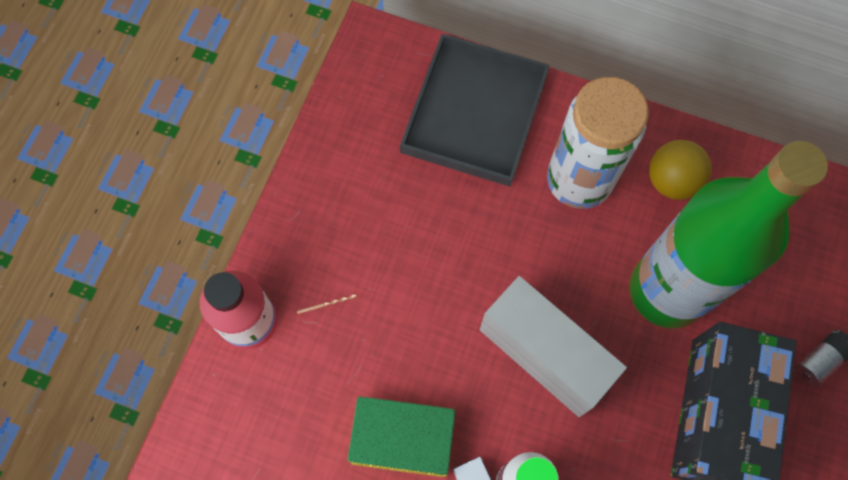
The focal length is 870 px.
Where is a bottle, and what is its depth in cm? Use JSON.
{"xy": [238, 309], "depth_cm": 71.4}
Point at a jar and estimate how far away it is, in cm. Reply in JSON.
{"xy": [597, 141], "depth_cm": 70.5}
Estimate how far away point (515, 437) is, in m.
0.777
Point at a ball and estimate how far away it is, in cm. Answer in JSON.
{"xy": [680, 169], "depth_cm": 80.0}
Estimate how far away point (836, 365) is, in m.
0.775
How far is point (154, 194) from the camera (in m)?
1.743
